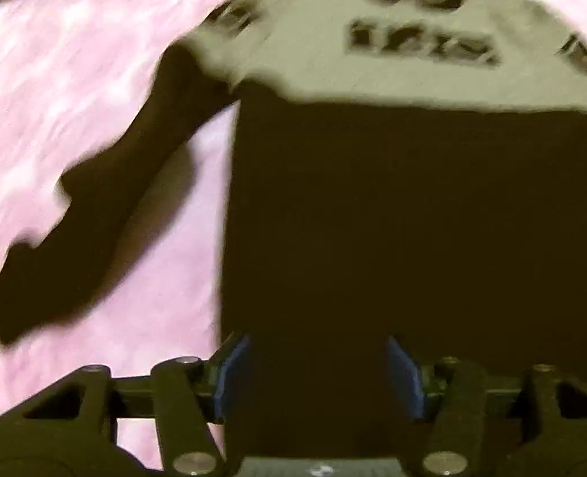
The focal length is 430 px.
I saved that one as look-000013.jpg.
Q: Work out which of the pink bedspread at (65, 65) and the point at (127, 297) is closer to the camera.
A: The point at (127, 297).
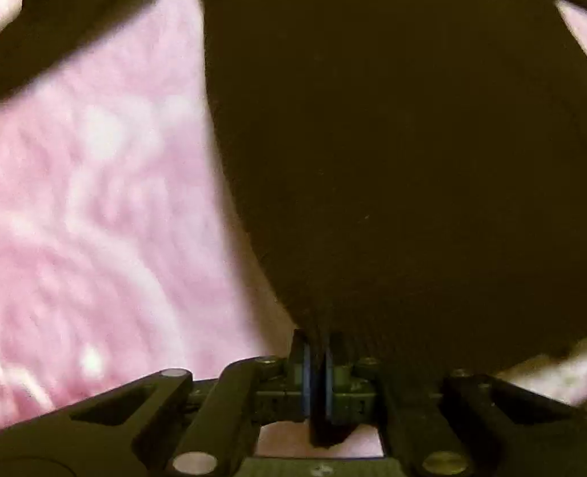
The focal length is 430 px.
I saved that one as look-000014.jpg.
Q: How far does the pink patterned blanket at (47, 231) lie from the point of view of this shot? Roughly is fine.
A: 9 inches or so.
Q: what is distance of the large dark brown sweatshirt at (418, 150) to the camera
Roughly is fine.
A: About 10 inches.
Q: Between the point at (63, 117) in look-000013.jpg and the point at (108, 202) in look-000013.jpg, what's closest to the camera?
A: The closer one is the point at (108, 202) in look-000013.jpg.
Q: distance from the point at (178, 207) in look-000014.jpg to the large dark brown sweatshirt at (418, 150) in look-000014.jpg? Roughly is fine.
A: Estimated: 6 inches.
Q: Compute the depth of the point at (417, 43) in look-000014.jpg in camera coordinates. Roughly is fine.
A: Depth: 12 inches.
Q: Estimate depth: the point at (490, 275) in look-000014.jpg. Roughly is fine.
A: Roughly 9 inches from the viewpoint.
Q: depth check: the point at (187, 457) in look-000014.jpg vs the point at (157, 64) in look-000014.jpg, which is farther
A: The point at (157, 64) in look-000014.jpg sits farther back.
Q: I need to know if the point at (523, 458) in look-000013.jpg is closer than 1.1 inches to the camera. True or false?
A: false
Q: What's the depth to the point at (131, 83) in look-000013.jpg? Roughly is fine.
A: Approximately 16 inches.
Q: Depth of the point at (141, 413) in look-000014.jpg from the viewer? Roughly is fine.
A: It's about 3 inches away.
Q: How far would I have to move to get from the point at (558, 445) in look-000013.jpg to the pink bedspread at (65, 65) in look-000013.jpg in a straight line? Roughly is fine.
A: My estimate is 21 inches.
